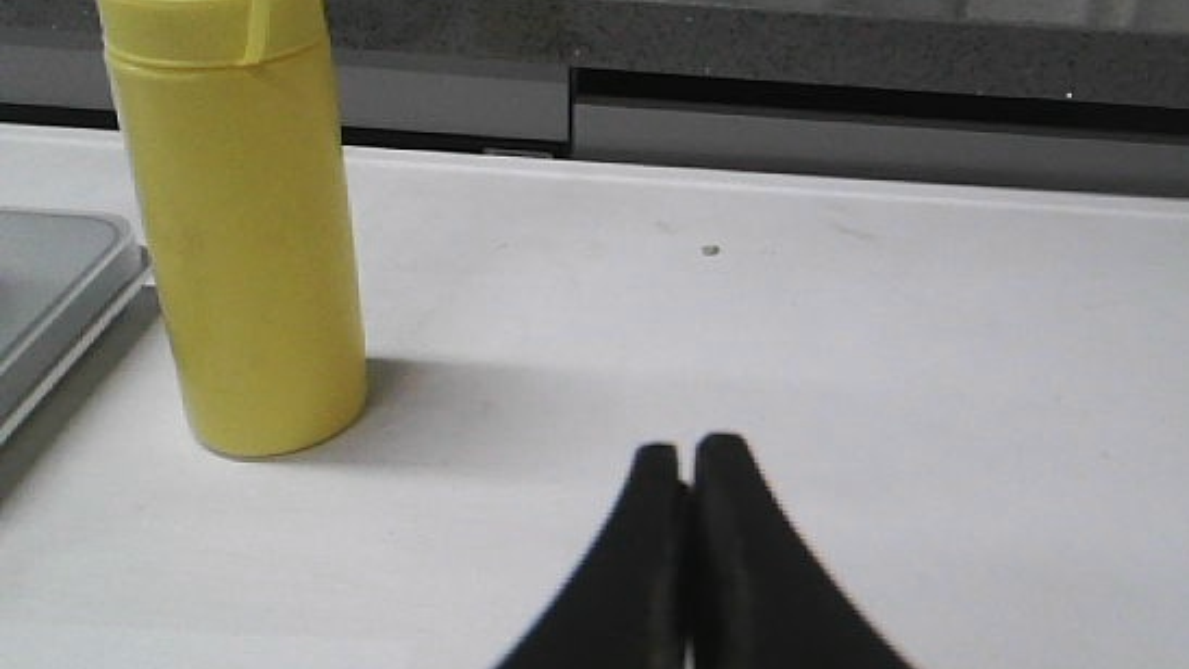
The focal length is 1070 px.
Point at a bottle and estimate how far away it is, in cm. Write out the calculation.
Pixel: (224, 90)
Endpoints: (131, 160), (337, 116)
Size in the image = sqrt((337 - 131)^2 + (160 - 116)^2) = 211 px
Actual size: about 6.0 cm
Depth = focal length * actual size / size in the image = 1070 * 6.0 / 211 = 30.4 cm
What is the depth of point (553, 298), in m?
0.47
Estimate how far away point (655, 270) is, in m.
0.50
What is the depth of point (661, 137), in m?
0.60
